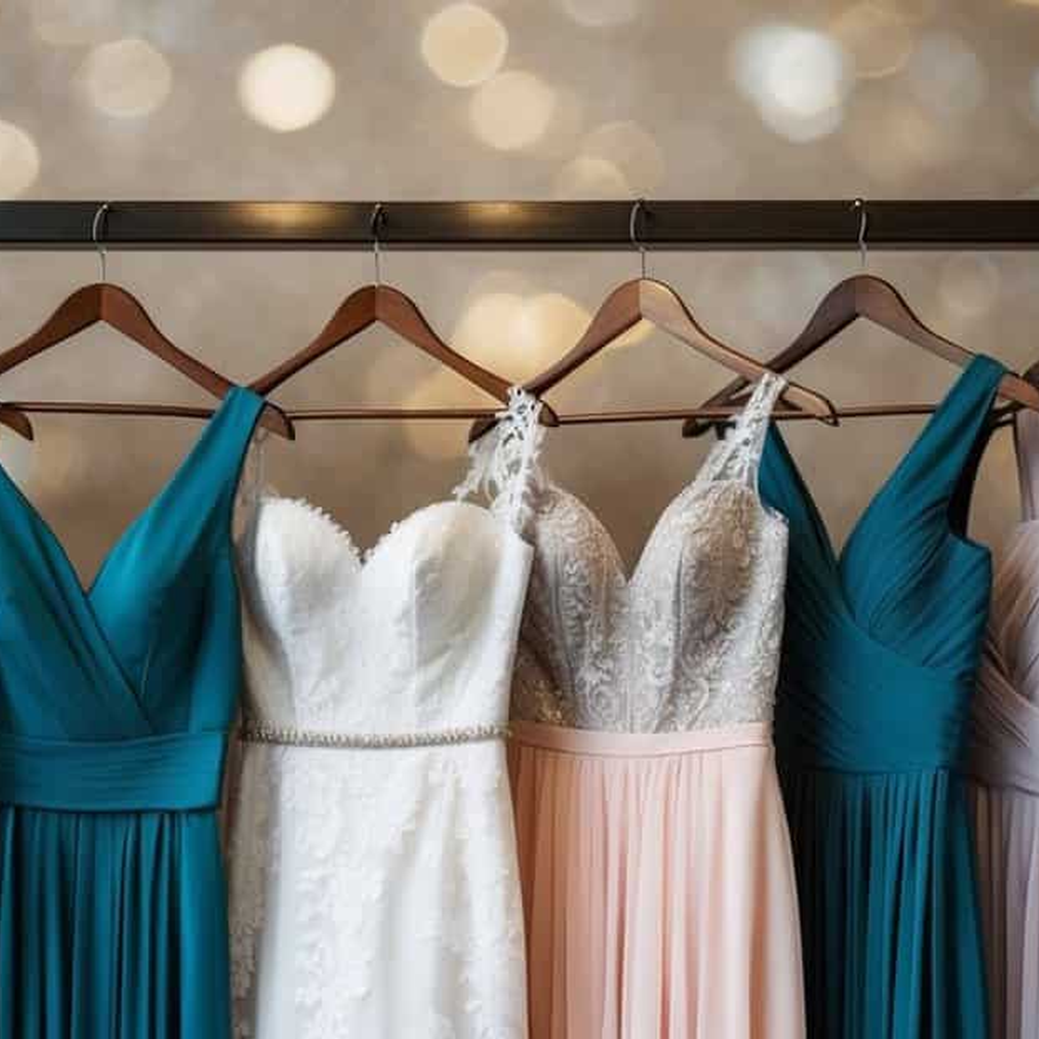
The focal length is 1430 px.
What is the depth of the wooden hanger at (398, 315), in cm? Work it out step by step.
Edges: (251, 384), (512, 384)
Physical span ≈ 28.1 cm
Span in pixels = 512 − 251 = 261 px
Depth = focal length × physical span ÷ span in pixels = 1430 × 28.1 ÷ 261 = 154.0 cm
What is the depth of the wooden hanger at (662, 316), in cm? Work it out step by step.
Edges: (525, 394), (825, 396)
Physical span ≈ 32.0 cm
Span in pixels = √((825 − 525)² + (396 − 394)²) = 300 px
Depth = focal length × physical span ÷ span in pixels = 1430 × 32.0 ÷ 300 = 152.5 cm
